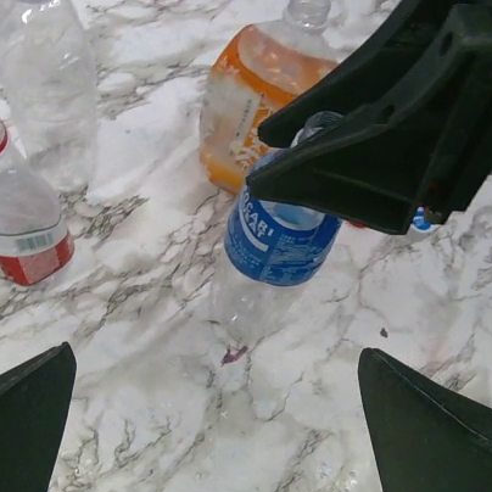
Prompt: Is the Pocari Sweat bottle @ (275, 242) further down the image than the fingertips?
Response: No.

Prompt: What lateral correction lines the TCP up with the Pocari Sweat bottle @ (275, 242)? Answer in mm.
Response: Right: 29 mm.

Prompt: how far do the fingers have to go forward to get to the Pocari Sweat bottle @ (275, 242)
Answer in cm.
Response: 11.9 cm.

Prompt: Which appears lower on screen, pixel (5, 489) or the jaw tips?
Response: Pixel (5, 489).

